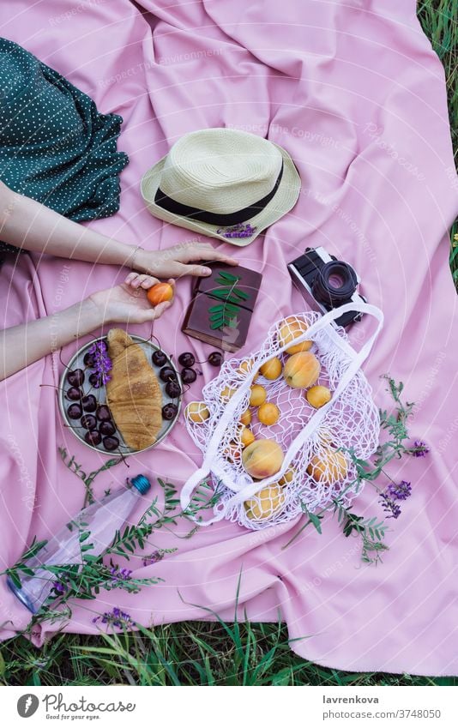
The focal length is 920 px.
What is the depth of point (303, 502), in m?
1.471
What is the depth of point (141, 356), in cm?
146.4
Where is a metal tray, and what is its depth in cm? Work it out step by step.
Position in the image: (103, 397)
Edges: (59, 394), (181, 400)
Size in pixels = √((181 − 59)² + (400 − 394)²) = 122 px
True size ≈ 19.6 cm
Distance = focal length × true size / size in pixels = 920 × 19.6 / 122 = 147.8 cm
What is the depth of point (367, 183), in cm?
158.5
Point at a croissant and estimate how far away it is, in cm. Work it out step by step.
Position in the image: (133, 392)
Edges: (120, 328), (144, 447)
Size in pixels = √((144 − 120)² + (447 − 328)²) = 121 px
True size ≈ 19.0 cm
Distance = focal length × true size / size in pixels = 920 × 19.0 / 121 = 144.5 cm
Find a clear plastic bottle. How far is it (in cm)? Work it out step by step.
Position in the image: (70, 544)
Edges: (17, 597), (146, 478)
Size in pixels = √((146 − 17)² + (597 − 478)²) = 176 px
True size ≈ 27.9 cm
Distance = focal length × true size / size in pixels = 920 × 27.9 / 176 = 145.8 cm
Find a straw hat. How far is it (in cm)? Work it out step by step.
Position in the image: (222, 183)
Edges: (141, 185), (299, 183)
Size in pixels = √((299 − 141)² + (185 − 183)²) = 158 px
True size ≈ 25.9 cm
Distance = focal length × true size / size in pixels = 920 × 25.9 / 158 = 150.8 cm
